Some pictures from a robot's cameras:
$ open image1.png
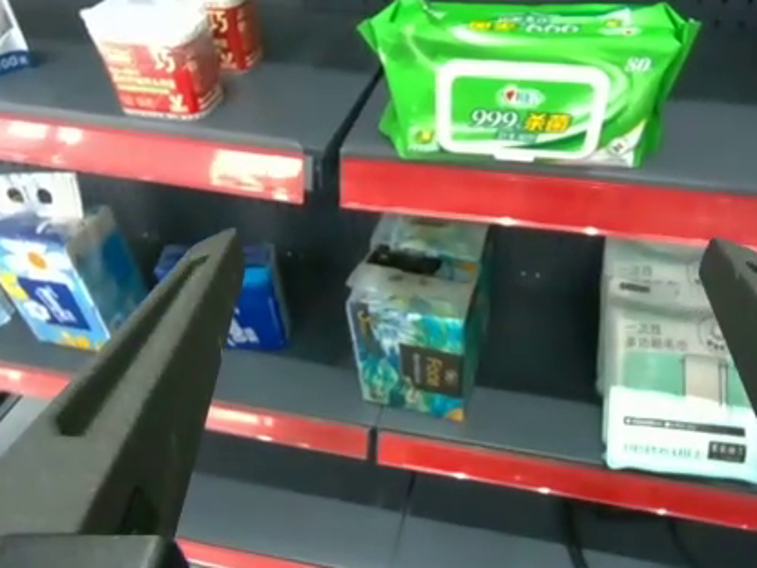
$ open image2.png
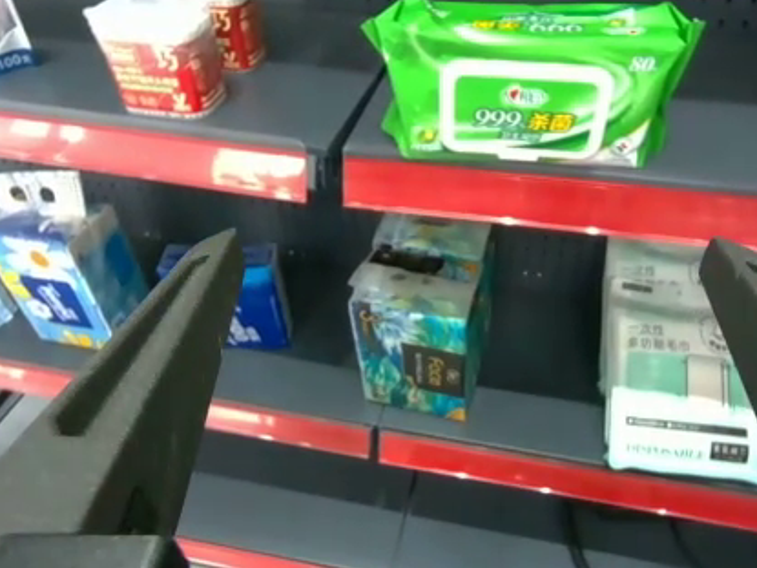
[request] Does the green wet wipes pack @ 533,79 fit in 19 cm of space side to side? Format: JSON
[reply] {"answer": true}
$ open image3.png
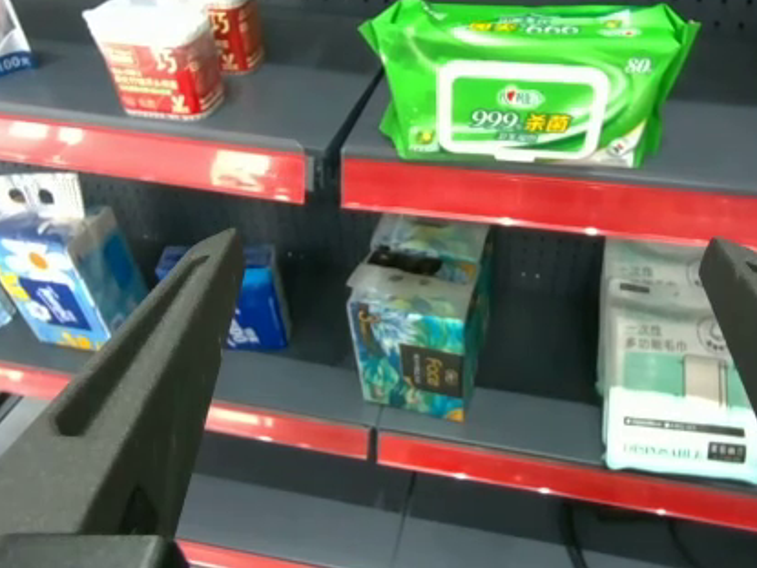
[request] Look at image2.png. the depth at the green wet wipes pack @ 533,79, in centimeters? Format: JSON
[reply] {"answer_cm": 40.0}
